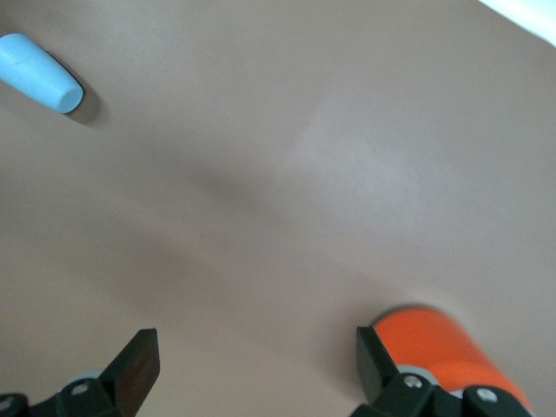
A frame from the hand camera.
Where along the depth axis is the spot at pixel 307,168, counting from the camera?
533 millimetres.
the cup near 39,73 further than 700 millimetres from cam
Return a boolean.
False
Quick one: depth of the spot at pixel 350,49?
503 millimetres.
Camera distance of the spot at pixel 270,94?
521 millimetres.
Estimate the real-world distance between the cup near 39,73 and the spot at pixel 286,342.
565 millimetres.
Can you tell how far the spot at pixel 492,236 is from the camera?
524 millimetres.
